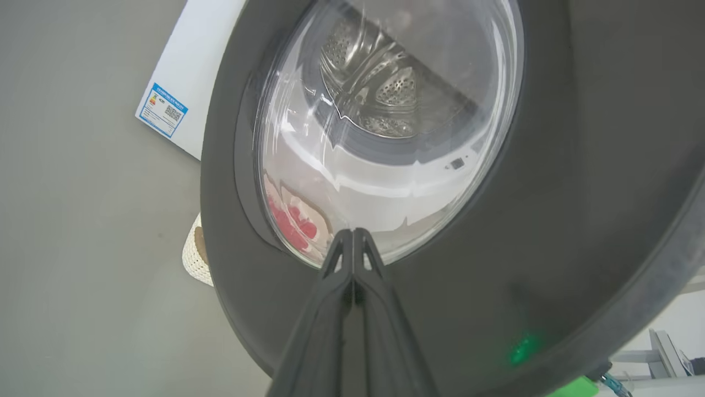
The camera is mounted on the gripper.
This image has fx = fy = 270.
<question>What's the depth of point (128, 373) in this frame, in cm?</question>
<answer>42.7 cm from the camera.</answer>
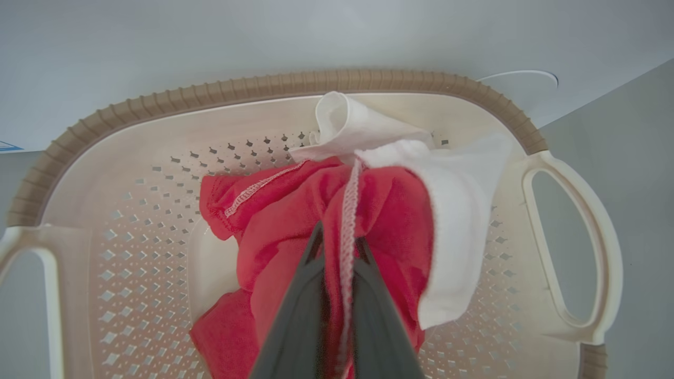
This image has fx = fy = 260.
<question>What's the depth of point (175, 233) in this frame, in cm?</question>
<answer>23.5 cm from the camera.</answer>
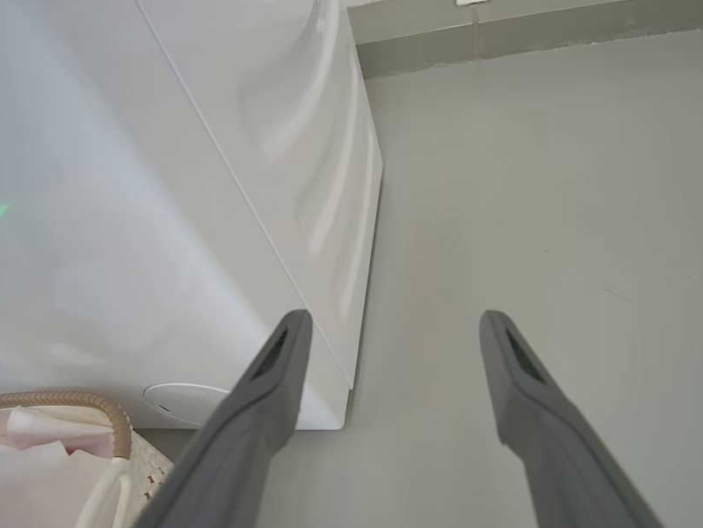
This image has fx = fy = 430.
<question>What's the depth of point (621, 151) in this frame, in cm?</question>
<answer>63.1 cm from the camera.</answer>
